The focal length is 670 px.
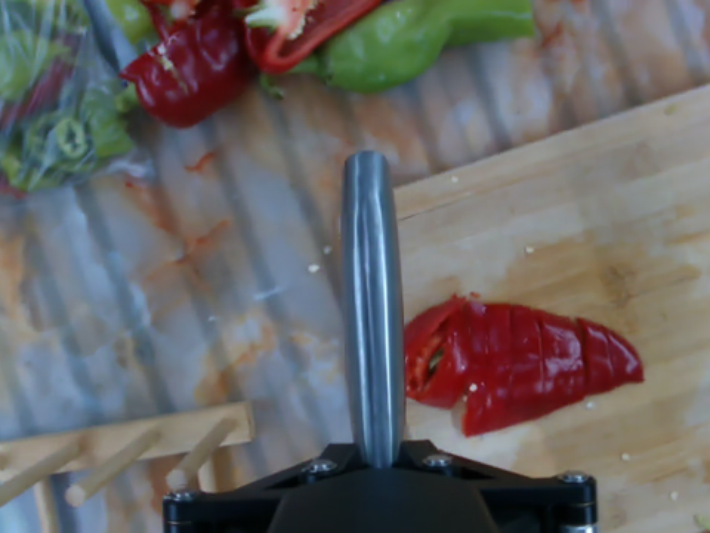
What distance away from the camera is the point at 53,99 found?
37.8cm

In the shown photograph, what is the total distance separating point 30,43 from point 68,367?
0.183 meters

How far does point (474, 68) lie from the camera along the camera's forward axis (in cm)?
39.4

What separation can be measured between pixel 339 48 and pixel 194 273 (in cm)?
15.4

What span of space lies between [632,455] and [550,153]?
0.176m

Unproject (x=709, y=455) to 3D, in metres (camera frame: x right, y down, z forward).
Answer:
(0.200, 0.106, 0.368)

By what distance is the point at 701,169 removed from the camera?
0.369m

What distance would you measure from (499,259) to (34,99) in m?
0.269

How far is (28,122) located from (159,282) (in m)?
0.110

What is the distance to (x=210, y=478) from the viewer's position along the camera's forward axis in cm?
39.5

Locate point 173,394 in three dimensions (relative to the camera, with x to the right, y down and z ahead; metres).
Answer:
(-0.107, 0.076, 0.402)

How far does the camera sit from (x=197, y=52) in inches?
14.24

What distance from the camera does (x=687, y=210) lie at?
14.54 inches

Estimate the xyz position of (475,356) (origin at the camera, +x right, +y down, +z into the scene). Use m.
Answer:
(0.066, 0.049, 0.361)

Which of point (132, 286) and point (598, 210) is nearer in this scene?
point (598, 210)

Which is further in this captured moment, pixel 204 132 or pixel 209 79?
pixel 204 132

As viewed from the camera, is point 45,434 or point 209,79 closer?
point 209,79

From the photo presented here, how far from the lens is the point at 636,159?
14.61 inches

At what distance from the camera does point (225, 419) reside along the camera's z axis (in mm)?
383

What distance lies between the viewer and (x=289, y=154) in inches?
15.72

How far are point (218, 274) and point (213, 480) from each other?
12.1cm
